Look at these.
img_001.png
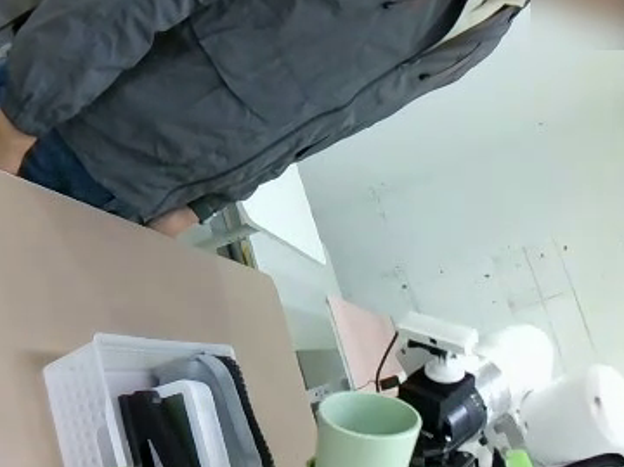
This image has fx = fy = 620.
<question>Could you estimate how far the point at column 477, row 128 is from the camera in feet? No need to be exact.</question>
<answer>13 ft</answer>
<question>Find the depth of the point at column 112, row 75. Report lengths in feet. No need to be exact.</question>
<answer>2 ft</answer>
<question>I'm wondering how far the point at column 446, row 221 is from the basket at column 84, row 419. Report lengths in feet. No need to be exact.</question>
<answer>13 ft</answer>
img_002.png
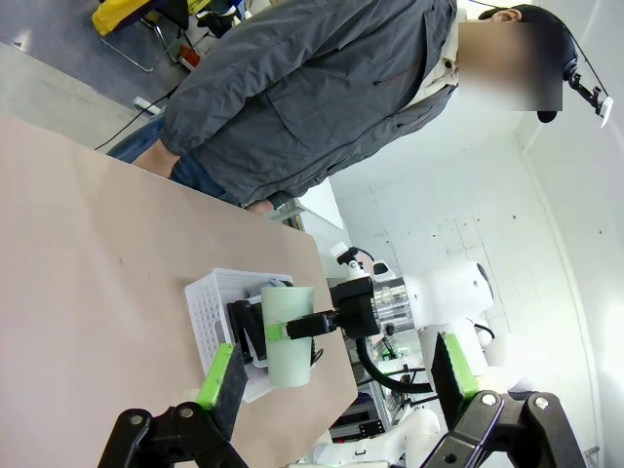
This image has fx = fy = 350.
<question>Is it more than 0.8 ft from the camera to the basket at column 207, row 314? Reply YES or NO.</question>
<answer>YES</answer>
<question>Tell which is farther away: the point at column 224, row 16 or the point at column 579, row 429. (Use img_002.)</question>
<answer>the point at column 579, row 429</answer>
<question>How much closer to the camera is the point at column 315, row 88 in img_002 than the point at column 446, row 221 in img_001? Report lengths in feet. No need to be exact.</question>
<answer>12 ft</answer>
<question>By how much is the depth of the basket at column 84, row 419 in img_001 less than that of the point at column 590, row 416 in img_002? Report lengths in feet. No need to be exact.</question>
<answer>8 ft</answer>
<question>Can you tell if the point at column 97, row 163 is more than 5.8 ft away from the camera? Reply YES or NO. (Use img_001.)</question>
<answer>NO</answer>
